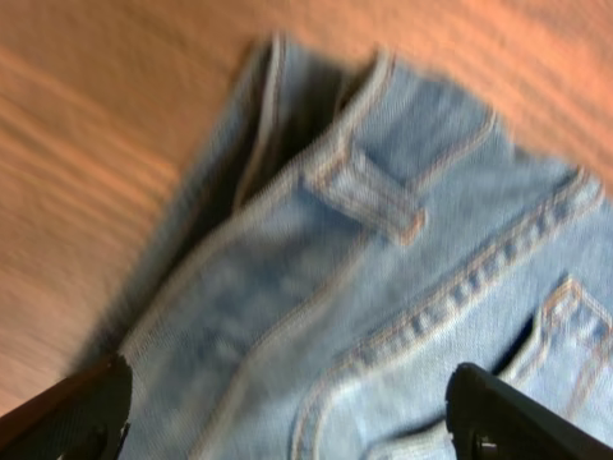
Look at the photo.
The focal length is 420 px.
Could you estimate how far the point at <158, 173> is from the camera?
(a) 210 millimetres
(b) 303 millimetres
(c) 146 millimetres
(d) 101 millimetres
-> (c) 146 millimetres
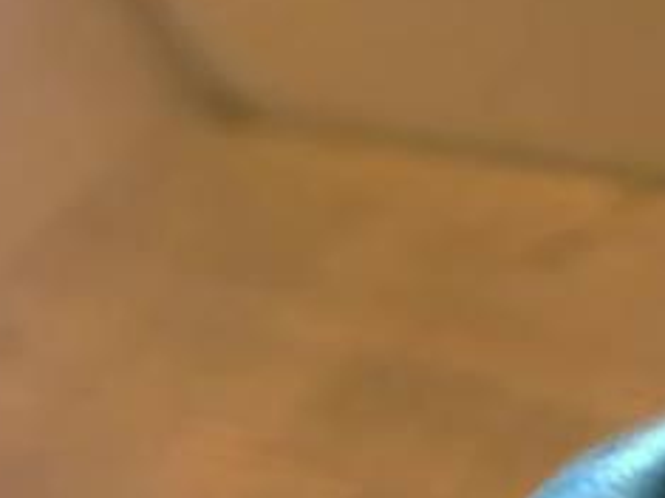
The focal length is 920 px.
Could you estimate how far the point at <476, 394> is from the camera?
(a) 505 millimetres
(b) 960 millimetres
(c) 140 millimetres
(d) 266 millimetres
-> (a) 505 millimetres
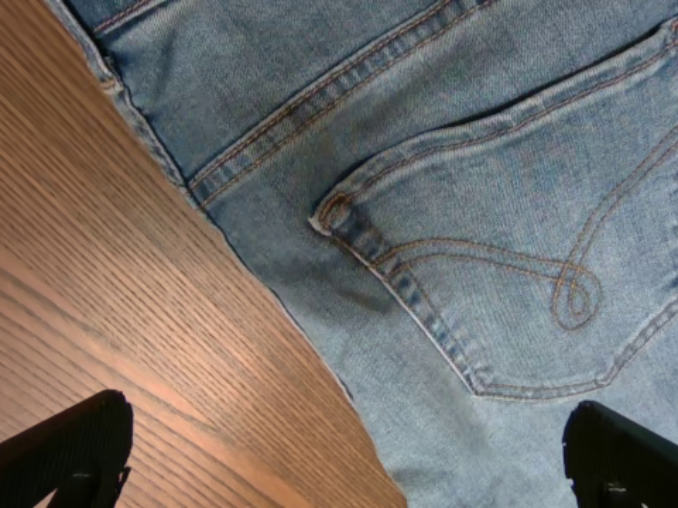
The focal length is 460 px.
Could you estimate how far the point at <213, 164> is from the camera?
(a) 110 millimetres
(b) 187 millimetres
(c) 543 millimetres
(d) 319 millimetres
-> (b) 187 millimetres
